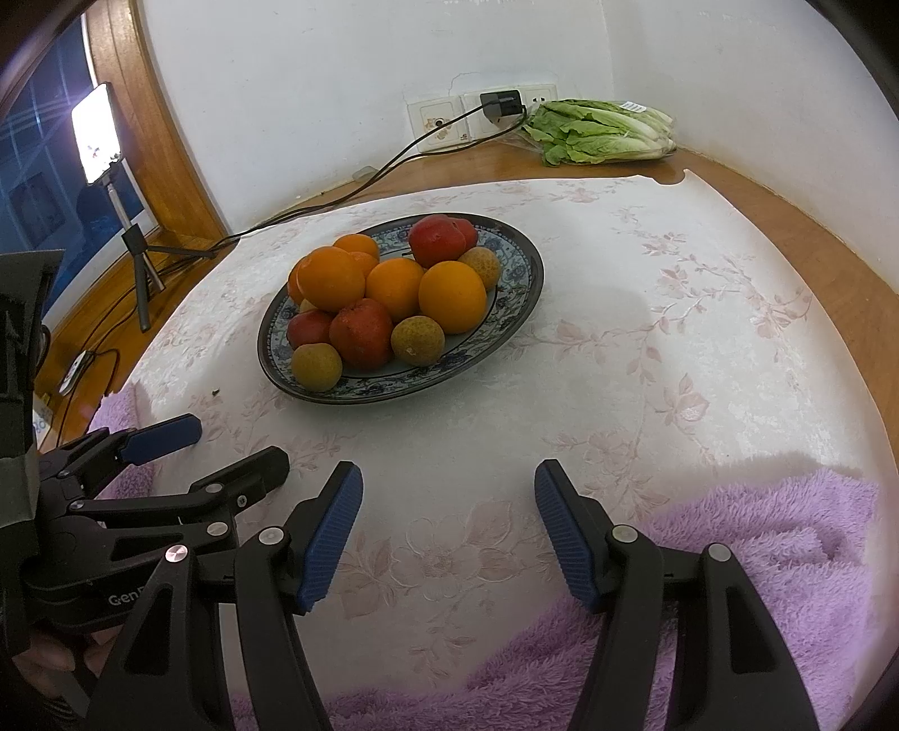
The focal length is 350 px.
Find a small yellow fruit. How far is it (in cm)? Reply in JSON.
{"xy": [416, 341], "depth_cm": 15.2}
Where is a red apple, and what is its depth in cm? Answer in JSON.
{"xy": [435, 239], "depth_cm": 17.6}
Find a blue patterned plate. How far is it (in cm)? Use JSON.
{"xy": [510, 303], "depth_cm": 17.7}
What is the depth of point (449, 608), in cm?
10.0
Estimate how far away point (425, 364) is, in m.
0.156
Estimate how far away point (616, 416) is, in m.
0.134
